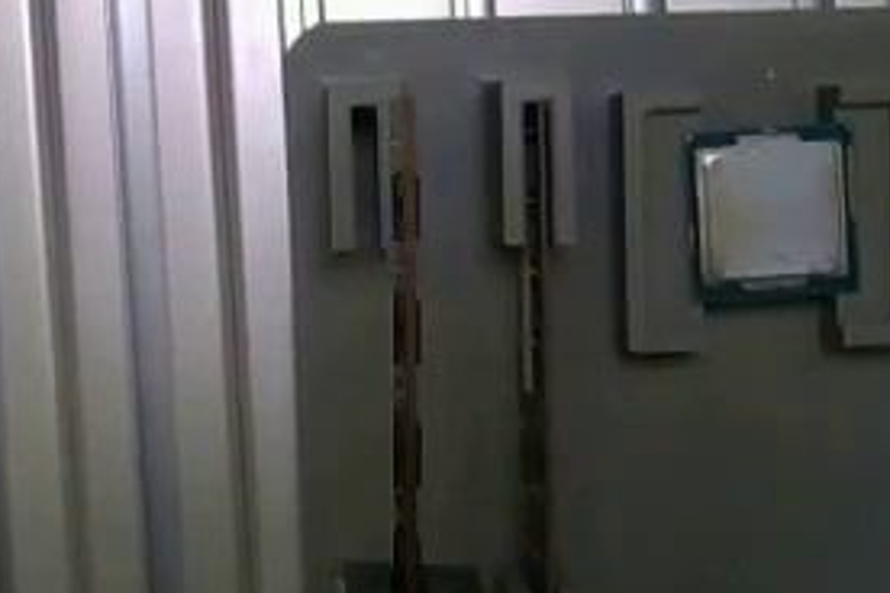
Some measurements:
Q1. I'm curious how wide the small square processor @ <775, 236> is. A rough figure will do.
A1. About 3 centimeters.

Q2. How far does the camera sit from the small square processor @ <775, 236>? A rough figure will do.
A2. About 27 centimeters from the camera.

